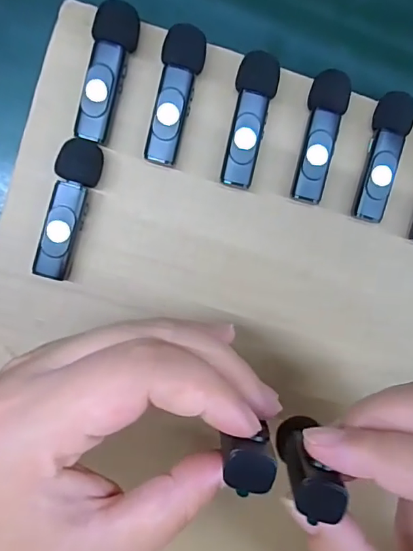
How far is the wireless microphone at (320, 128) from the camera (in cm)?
24.5
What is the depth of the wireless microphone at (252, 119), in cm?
24.0
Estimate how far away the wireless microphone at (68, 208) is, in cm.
23.2
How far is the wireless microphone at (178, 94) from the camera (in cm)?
23.6
